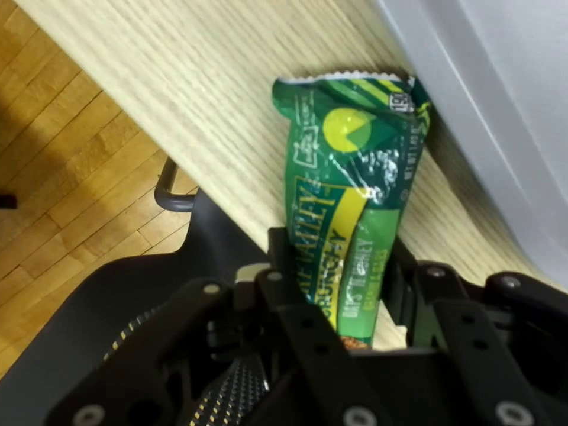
Looking at pixel [3, 95] and the green packet at [354, 198], the one further back is pixel [3, 95].
Subtracting the depth of pixel [535, 109] from that of pixel [122, 292] gives eighteen centimetres.
The camera sees pixel [342, 384] at a depth of eight centimetres.
As the crow flies, pixel [342, 384] to the green packet at [354, 198] is seven centimetres.
Behind pixel [344, 199], at a greater camera distance, sits pixel [76, 107], by eighty centimetres.
The depth of pixel [186, 123] is sixteen centimetres.
